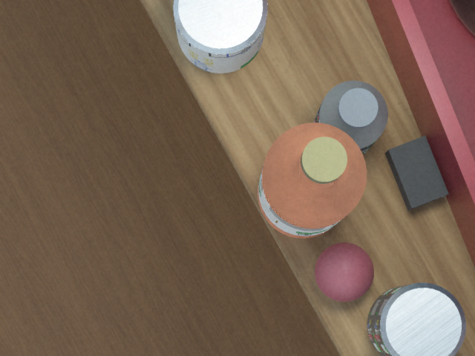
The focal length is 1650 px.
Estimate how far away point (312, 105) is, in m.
1.396
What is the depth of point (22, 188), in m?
2.143
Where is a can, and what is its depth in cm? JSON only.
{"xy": [416, 322], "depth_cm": 126.0}
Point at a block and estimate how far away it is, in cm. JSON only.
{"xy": [416, 173], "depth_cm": 136.1}
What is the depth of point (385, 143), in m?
1.394
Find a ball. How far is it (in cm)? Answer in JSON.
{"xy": [344, 271], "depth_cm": 133.5}
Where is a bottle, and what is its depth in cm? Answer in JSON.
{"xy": [311, 179], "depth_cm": 110.2}
